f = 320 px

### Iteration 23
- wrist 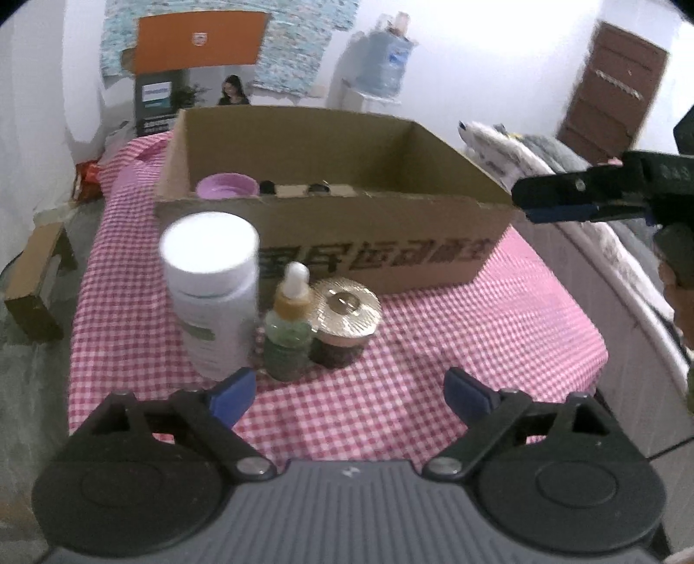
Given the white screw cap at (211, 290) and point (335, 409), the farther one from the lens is point (335, 409).
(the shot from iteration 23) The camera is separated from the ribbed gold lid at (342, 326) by 8.9 inches.
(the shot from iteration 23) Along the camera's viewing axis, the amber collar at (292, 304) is 7.1 inches out.

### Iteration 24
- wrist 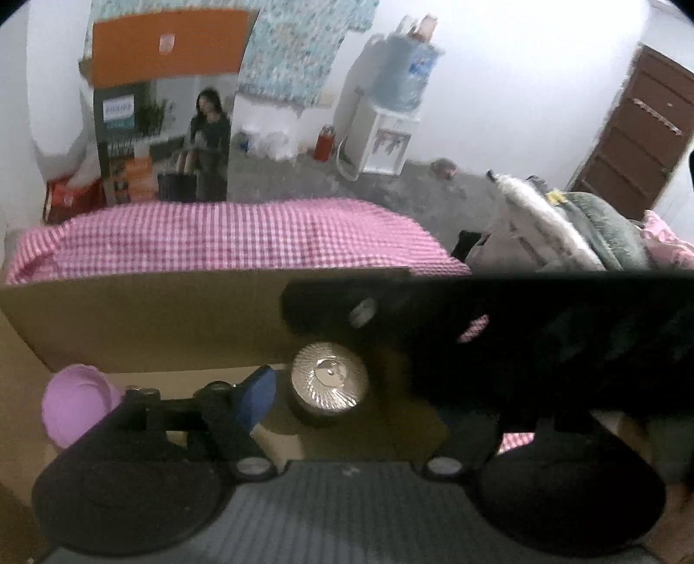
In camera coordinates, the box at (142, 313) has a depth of 7.1 inches.

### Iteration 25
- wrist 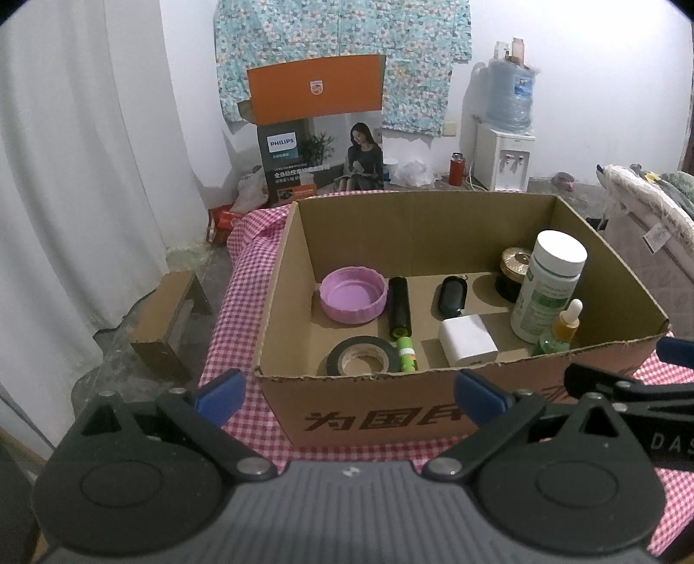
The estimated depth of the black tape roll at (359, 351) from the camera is 12.0 inches.
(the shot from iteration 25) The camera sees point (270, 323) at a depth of 8.0 inches.
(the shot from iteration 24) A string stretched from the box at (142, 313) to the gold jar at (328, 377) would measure 5.4 inches.
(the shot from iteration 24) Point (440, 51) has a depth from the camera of 45.8 inches.
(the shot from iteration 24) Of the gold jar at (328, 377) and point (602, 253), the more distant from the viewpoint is point (602, 253).
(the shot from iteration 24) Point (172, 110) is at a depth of 28.6 inches.
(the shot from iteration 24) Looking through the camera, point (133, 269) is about 11.5 inches away.
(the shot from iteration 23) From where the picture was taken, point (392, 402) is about 9.4 inches away.
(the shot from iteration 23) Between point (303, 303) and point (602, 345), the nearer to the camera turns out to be point (303, 303).
